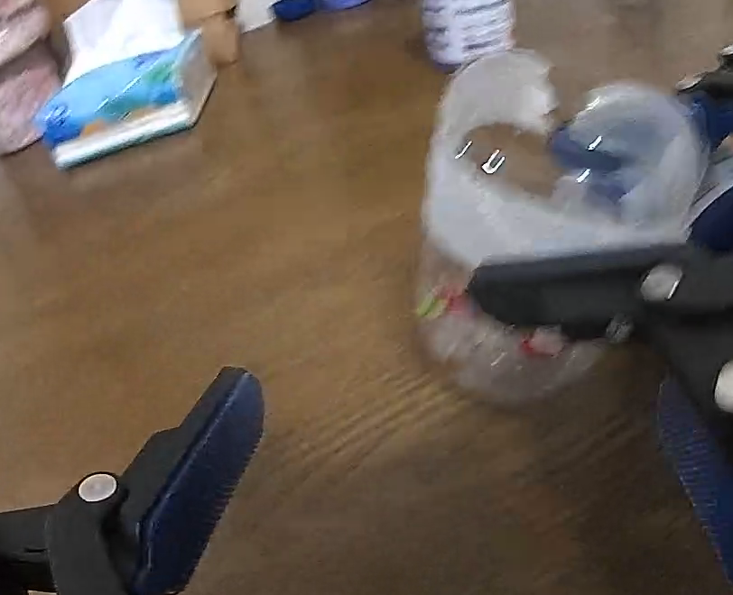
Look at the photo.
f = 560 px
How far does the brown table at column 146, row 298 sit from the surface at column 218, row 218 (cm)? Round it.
6

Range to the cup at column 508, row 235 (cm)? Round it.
11

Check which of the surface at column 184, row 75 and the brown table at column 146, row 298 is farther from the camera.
surface at column 184, row 75

